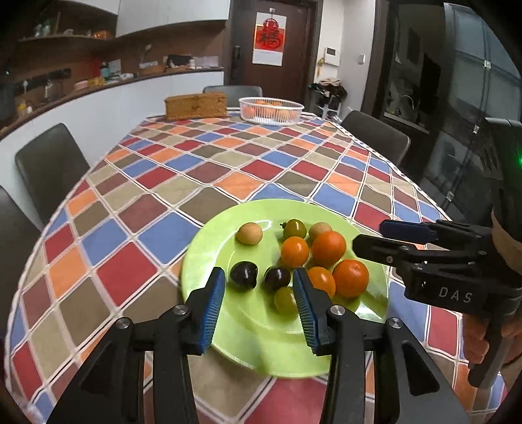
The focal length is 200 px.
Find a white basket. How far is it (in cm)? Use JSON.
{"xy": [271, 110], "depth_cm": 65.5}
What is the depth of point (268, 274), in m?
0.18
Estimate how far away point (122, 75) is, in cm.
115.4
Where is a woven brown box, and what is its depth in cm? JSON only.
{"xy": [195, 105], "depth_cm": 66.8}
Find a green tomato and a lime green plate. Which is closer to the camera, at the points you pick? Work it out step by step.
Green tomato: at (294, 228), depth ≈ 22.9 cm
Lime green plate: at (254, 336), depth ≈ 14.8 cm
Depths: 14.8 < 22.9
Closer: lime green plate
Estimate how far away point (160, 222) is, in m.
0.26
